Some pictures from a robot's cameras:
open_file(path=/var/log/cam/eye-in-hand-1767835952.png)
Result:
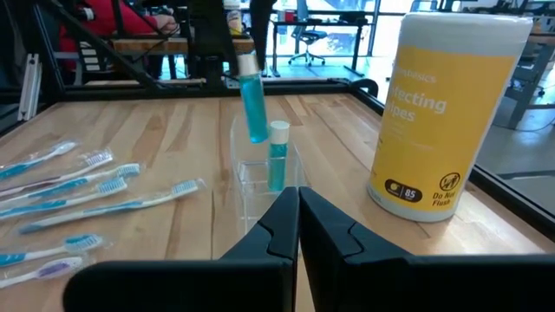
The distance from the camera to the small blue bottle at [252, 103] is 29.0 centimetres.
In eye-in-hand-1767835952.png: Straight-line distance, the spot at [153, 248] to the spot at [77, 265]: 6.4 centimetres.
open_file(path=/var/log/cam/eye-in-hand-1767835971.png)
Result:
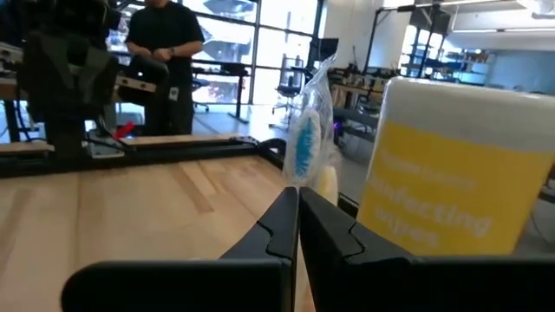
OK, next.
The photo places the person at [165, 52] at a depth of 193.0 centimetres.
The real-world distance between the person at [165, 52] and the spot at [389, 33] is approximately 316.8 centimetres.
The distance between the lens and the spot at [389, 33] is 387.2 centimetres.
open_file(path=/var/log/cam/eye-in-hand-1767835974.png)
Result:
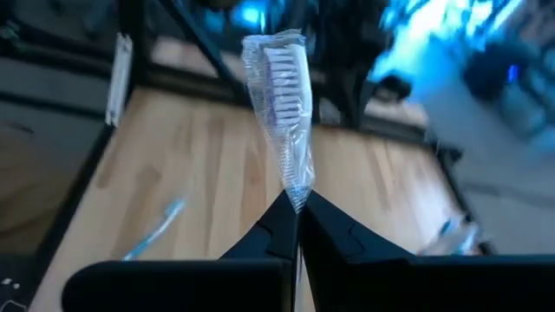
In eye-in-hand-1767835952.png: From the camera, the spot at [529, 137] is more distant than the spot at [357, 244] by 237.3 centimetres.
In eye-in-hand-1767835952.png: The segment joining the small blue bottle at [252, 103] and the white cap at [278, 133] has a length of 4.4 centimetres.
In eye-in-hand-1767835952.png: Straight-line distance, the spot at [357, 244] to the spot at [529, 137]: 323.7 centimetres.
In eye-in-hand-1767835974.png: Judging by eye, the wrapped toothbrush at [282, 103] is 9.9 centimetres from the camera.
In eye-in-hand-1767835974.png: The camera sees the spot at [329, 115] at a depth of 64.4 centimetres.
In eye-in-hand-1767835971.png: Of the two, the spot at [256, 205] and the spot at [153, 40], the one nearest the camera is the spot at [256, 205].
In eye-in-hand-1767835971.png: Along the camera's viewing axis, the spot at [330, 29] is 477.8 centimetres out.
